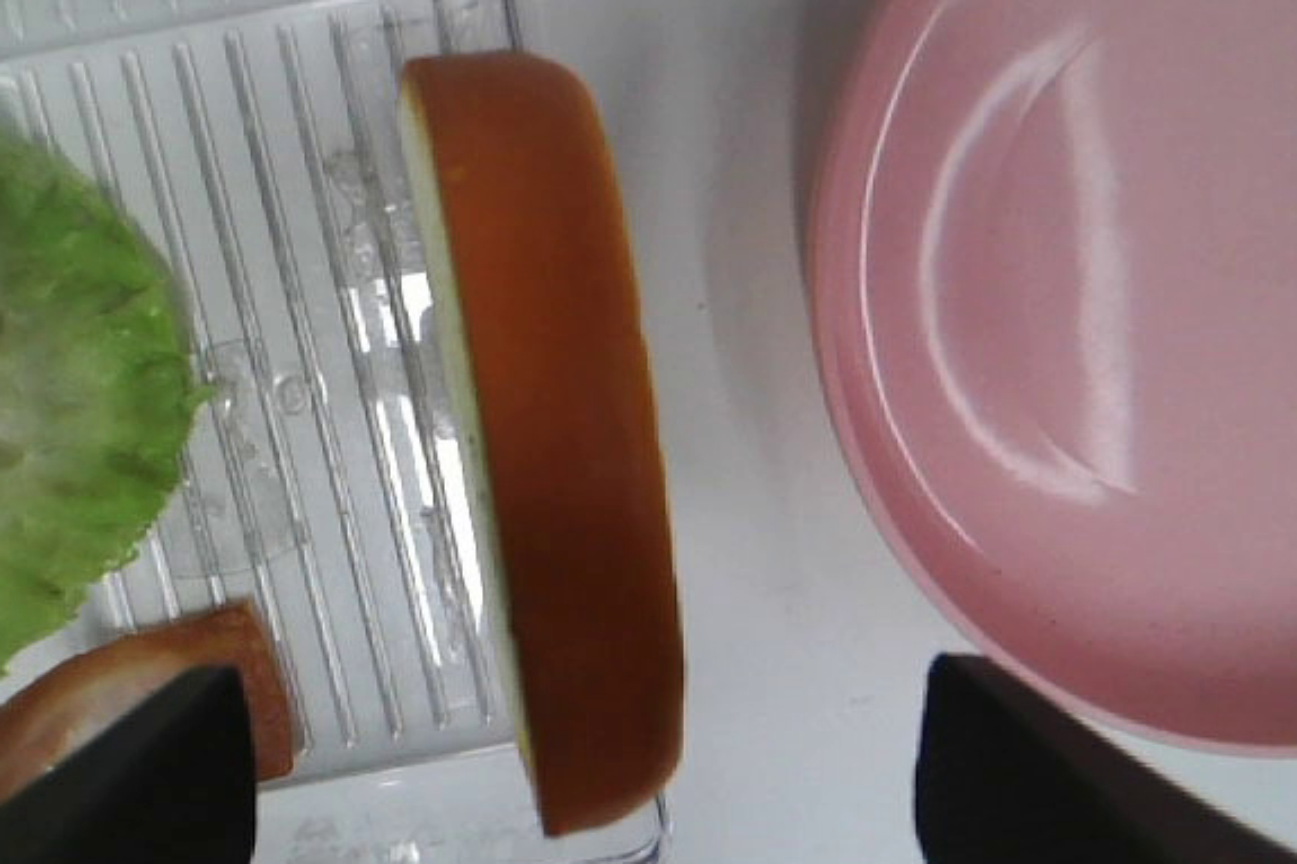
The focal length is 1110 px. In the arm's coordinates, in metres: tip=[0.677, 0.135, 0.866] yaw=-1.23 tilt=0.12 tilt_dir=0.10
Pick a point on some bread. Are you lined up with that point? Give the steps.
Bread: pixel (508, 159)
Spot straight below the gripper: (580, 726)
Error right in the image ≈ -0.008 m
Error up in the image ≈ 0.061 m
Image right, in the arm's axes = (cos(yaw), sin(yaw)) = (cos(-1.23), sin(-1.23)) = (0.334, -0.942)
Image up, in the arm's axes = (-sin(yaw), cos(yaw)) = (0.942, 0.334)
Move = error right * image right + error up * image up = -0.008 * (0.334, -0.942) + 0.061 * (0.942, 0.334) = (0.055, 0.028) m
New position = tip + move = (0.677, 0.135) + (0.055, 0.028) = (0.732, 0.163) m
Distance to move = sqrt(0.055^2 + 0.028^2) = 0.062 m
Lined up (within 0.02 m)? 0.062 >= 0.02, so no
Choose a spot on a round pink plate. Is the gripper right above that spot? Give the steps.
Round pink plate: pixel (1061, 231)
Spot straight below the gripper: (580, 726)
Error right in the image ≈ 0.108 m
Error up in the image ≈ 0.050 m
Image right, in the arm's axes = (cos(yaw), sin(yaw)) = (cos(-1.23), sin(-1.23)) = (0.334, -0.942)
Image up, in the arm's axes = (-sin(yaw), cos(yaw)) = (0.942, 0.334)
Move = error right * image right + error up * image up = 0.108 * (0.334, -0.942) + 0.050 * (0.942, 0.334) = (0.083, -0.085) m
New position = tip + move = (0.677, 0.135) + (0.083, -0.085) = (0.760, 0.050) m
Distance to move = sqrt(0.083^2 + (-0.085)^2) = 0.119 m
Lined up (within 0.02 m)? 0.119 >= 0.02, so no
